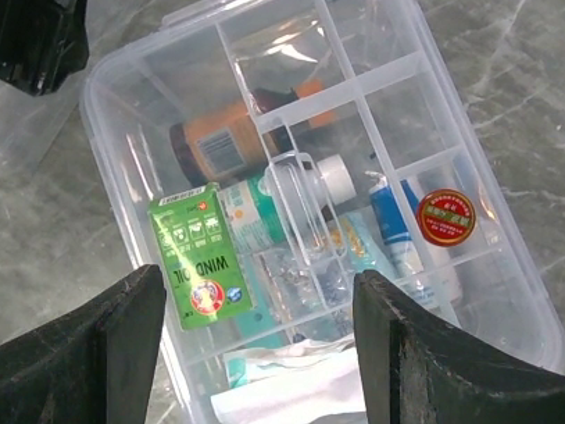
**Question:** How much further from the camera does the spot at (34,225) appear to be than the spot at (332,212) in mm? Leave out the unit.
**Answer:** 57

**Question:** Find the distance between the spot at (34,225) and the spot at (332,212). (Unit: mm) Leave out the unit.
**Answer:** 216

**Question:** Can you tell if the spot at (476,153) is more than 400 mm away from the camera? Answer yes or no.
**Answer:** No

**Question:** Determine whether the spot at (562,60) or the spot at (537,356) is closer to the camera.
**Answer:** spot at (537,356)

**Question:** What's the depth of the spot at (95,220) in this frame in mm? Leave out the unit.
**Answer:** 383

**Question:** The spot at (46,288) — depth in mm? Leave out the unit.
**Answer:** 383

